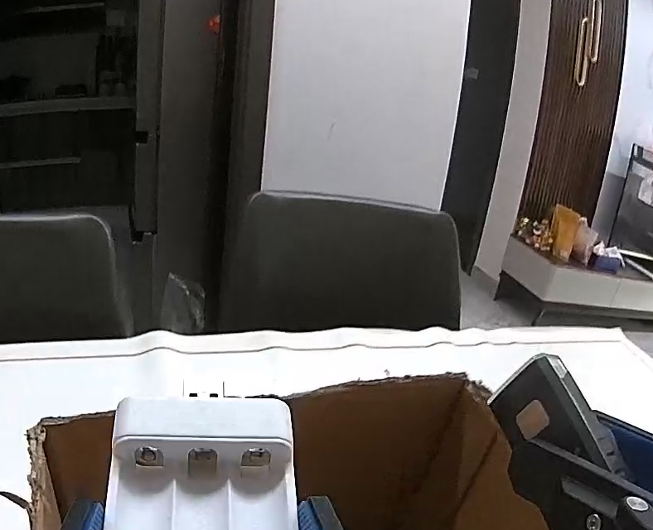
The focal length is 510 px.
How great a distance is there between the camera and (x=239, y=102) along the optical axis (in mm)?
1305

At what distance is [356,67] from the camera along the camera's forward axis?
4.400 ft

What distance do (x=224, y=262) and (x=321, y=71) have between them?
67.9 centimetres

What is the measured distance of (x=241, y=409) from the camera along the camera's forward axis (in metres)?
0.123

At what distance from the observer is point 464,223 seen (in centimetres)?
328.5

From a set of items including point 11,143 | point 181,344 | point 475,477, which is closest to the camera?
point 475,477

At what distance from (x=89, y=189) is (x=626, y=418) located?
3.076 m

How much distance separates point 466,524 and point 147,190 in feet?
4.746

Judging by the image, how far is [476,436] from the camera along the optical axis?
0.269m

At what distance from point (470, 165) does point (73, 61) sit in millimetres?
2569

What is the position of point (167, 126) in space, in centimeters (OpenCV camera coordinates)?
(-44.4, -42.7, 143.1)

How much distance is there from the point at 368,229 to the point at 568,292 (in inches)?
83.21

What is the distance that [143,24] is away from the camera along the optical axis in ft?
4.280

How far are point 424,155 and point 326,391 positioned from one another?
1383 mm

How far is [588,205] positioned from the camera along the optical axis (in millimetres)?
2918

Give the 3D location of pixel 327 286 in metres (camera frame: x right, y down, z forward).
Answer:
(0.002, 0.033, 0.772)

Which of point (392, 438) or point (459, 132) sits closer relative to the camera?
point (392, 438)

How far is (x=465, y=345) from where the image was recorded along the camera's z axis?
25.43 inches

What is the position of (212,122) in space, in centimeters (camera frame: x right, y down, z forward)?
(-31.6, -43.3, 146.2)

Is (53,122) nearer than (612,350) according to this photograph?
No

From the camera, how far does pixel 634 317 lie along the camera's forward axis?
2861 mm

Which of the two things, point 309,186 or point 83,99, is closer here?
point 309,186

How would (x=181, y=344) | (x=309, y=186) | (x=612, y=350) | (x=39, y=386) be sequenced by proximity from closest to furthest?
(x=39, y=386), (x=181, y=344), (x=612, y=350), (x=309, y=186)
